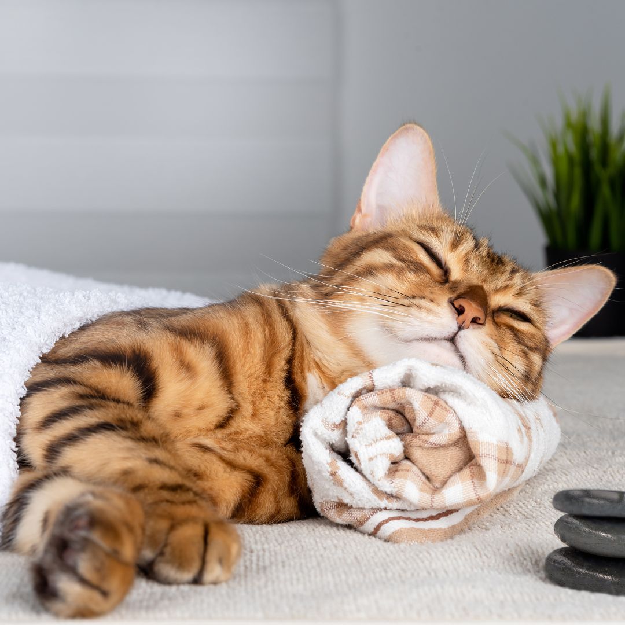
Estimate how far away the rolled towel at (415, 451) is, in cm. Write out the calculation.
Edges: (301, 441), (559, 441)
Actual size ≈ 10.8 cm
Apparent size = 559 - 301 = 258 px
Focal length ≈ 1890 px
Depth = focal length · actual size / apparent size = 1890 · 10.8 / 258 = 79.1 cm
